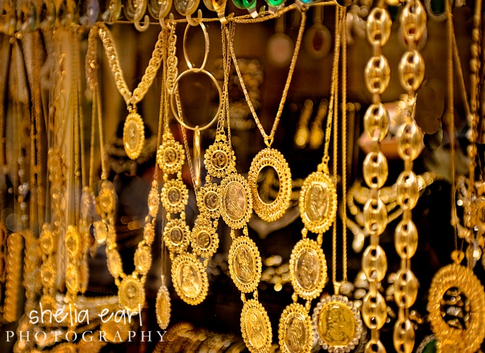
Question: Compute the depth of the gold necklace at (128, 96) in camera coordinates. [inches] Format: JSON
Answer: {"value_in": 23.5}

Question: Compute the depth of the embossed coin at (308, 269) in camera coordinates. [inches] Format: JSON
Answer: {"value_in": 20.3}

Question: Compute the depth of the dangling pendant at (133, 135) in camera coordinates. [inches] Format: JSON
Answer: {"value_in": 23.4}

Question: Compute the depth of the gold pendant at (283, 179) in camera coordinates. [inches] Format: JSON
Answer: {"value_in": 20.7}

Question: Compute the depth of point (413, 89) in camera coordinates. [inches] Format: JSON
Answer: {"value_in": 19.0}

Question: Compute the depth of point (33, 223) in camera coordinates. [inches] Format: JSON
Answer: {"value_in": 25.8}

